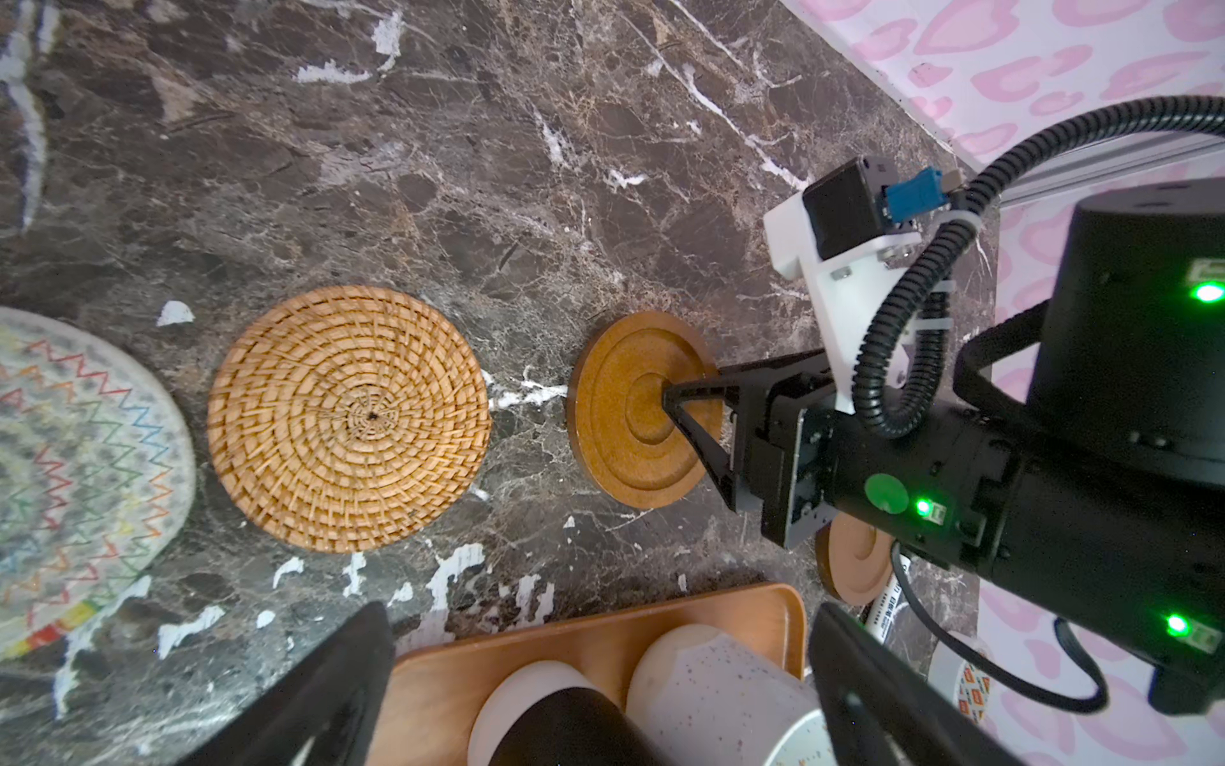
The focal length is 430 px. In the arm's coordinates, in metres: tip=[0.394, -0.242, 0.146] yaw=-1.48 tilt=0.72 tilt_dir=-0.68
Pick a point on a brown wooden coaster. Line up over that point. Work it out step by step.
Brown wooden coaster: at (635, 456)
Where the gripper would land: (456, 501)
Offset right in the picture ≈ 0.101 m
Offset up in the picture ≈ 0.014 m
Picture right, in the arm's axes = (cos(yaw), sin(yaw)) = (cos(-1.48), sin(-1.48)) = (0.091, -0.996)
Picture up, in the arm's axes = (-sin(yaw), cos(yaw)) = (0.996, 0.091)
Move = offset right · picture right + offset up · picture up = 0.101 · (0.091, -0.996) + 0.014 · (0.996, 0.091) = (0.023, -0.099) m
Goal = tip + move = (0.394, -0.242) + (0.023, -0.099) = (0.417, -0.341) m
Distance to move = √(0.023² + (-0.099)²) = 0.102 m
Lined up before the move (within 0.02 m)? 0.102 ≥ 0.02, so no
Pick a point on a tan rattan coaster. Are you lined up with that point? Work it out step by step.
Tan rattan coaster: at (346, 400)
Where the gripper would land: (456, 501)
Offset right in the picture ≈ -0.045 m
Offset up in the picture ≈ 0.045 m
Picture right, in the arm's axes = (cos(yaw), sin(yaw)) = (cos(-1.48), sin(-1.48)) = (0.091, -0.996)
Picture up, in the arm's axes = (-sin(yaw), cos(yaw)) = (0.996, 0.091)
Move = offset right · picture right + offset up · picture up = -0.045 · (0.091, -0.996) + 0.045 · (0.996, 0.091) = (0.041, 0.049) m
Goal = tip + move = (0.394, -0.242) + (0.041, 0.049) = (0.435, -0.193) m
Distance to move = √(0.041² + 0.049²) = 0.064 m
Lined up (within 0.02 m)? 0.064 ≥ 0.02, so no
